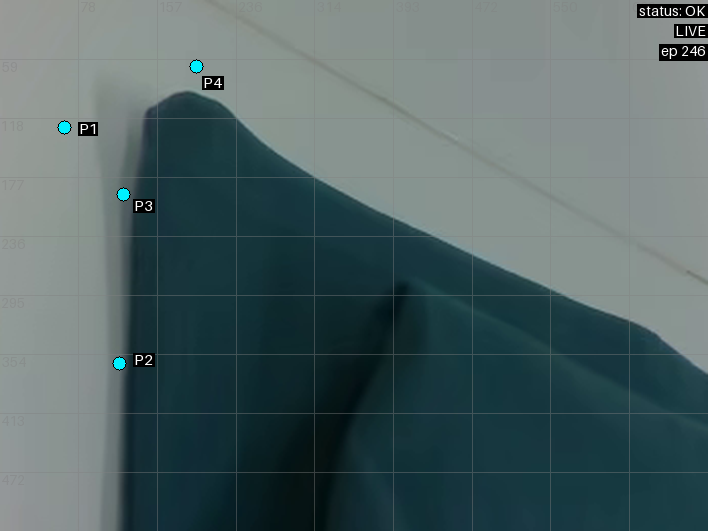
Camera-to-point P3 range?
28.4 cm

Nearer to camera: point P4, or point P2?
Point P2

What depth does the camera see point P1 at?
28.3 cm

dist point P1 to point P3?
2.0 cm

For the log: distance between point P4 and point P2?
10.3 cm

